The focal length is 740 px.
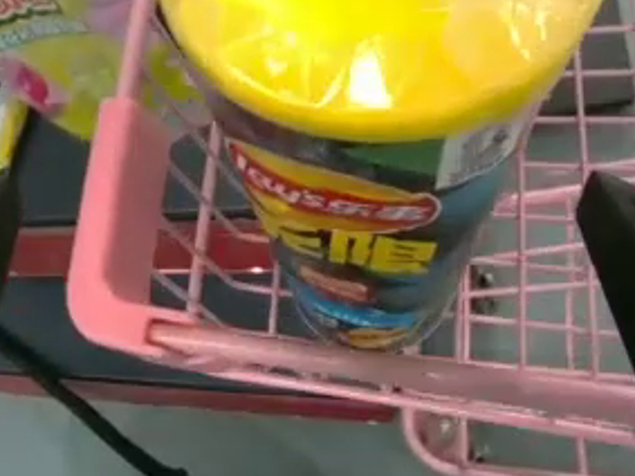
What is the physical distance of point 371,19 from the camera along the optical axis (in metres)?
0.098

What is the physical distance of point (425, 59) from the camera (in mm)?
98

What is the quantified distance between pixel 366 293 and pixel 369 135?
9.9 centimetres

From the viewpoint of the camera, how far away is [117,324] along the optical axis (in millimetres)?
195

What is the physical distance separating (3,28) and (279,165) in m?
0.345

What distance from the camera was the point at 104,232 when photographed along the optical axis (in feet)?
0.675

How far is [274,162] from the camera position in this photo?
5.06 inches

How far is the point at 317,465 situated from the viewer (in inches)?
36.04

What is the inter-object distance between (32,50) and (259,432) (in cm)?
64.1

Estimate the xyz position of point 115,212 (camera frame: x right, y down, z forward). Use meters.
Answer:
(-0.059, -0.007, 0.210)

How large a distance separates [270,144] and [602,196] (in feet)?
0.172

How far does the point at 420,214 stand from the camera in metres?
0.142

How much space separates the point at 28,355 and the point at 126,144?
0.795 m

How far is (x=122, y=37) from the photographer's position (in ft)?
1.256

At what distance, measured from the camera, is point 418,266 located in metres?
0.178

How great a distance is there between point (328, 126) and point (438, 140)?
0.056 ft

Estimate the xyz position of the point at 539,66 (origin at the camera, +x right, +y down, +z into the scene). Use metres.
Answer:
(0.029, -0.023, 0.099)

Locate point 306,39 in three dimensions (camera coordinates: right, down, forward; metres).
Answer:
(-0.002, -0.027, 0.099)
